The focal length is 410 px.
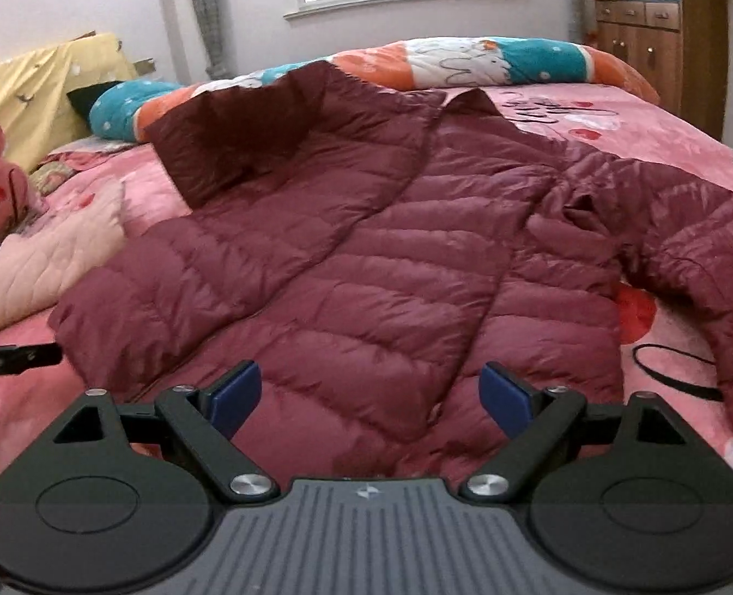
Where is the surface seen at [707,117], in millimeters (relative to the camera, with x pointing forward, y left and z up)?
(1077, -1333, 713)

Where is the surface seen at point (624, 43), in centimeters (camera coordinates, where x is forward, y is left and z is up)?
(139.7, -122.2, 122.5)

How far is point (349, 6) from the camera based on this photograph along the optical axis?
1922 mm

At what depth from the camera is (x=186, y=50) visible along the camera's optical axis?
206.5 centimetres

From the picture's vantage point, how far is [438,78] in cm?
96.8

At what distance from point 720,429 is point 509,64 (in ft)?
3.43

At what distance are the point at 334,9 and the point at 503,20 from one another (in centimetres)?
96.8

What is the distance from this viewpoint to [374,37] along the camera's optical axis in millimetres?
2021

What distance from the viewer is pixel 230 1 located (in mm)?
1952

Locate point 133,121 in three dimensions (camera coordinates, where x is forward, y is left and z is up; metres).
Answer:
(1.173, 0.826, 0.609)

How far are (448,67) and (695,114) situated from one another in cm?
106.7

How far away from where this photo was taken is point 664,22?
1.02 m

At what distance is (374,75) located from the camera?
1.01 m

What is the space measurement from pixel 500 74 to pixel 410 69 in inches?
9.63

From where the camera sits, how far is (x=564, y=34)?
1770 millimetres

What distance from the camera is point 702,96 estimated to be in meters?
1.04
